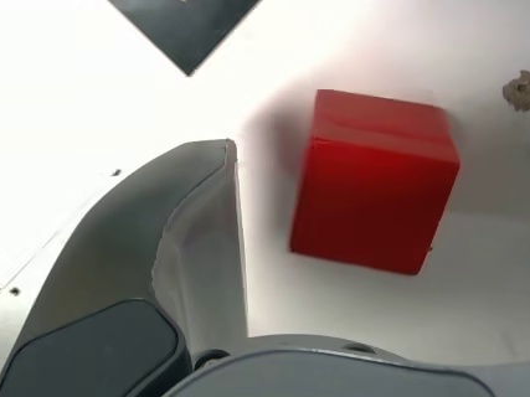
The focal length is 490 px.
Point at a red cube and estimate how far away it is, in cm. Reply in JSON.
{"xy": [376, 184], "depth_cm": 13.1}
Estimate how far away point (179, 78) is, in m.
0.17
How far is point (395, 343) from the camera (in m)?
0.21
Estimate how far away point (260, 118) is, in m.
0.17
